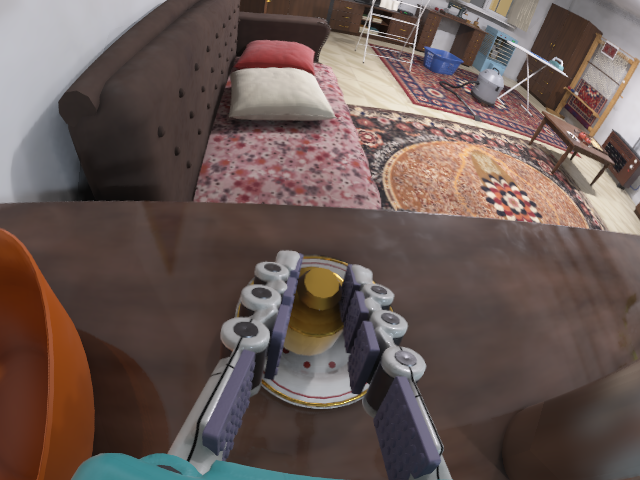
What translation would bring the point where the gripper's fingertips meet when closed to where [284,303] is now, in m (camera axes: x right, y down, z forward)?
(-0.014, -0.002, -0.030)

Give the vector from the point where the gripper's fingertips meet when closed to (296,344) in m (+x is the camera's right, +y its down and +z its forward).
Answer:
(-0.014, 0.033, 0.021)

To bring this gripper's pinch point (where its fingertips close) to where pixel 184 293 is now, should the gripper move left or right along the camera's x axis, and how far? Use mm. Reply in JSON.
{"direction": "left", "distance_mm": 98}

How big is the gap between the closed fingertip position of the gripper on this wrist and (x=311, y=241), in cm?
11.5

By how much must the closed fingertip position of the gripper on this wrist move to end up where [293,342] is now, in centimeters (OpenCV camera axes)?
(-1.5, 3.2, 2.1)

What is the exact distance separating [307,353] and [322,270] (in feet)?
0.184

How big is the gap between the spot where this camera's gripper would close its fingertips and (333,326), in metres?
0.024

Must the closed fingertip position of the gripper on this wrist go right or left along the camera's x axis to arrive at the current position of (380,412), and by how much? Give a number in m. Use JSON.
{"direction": "right", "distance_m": 0.019}

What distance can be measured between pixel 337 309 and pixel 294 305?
0.93 inches

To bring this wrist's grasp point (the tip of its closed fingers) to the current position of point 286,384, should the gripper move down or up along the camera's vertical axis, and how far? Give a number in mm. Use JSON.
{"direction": "down", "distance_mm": 60}

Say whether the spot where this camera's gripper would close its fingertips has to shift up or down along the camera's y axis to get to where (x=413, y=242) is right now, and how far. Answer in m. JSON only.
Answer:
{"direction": "up", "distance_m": 0.024}

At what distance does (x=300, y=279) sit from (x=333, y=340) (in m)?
0.044

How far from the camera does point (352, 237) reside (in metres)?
0.270

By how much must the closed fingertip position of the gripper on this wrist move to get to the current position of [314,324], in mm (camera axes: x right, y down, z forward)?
(-3, 18, 11)

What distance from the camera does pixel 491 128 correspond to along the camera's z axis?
282.3 centimetres

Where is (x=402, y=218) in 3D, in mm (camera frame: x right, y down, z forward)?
(81, -21, 297)

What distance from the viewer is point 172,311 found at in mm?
198

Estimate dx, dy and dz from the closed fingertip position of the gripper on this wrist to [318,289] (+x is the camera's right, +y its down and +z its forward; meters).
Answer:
(-0.001, -0.002, 0.004)

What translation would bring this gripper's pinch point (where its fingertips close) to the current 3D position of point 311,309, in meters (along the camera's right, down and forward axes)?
(-0.005, 0.011, 0.016)

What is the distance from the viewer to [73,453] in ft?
0.264
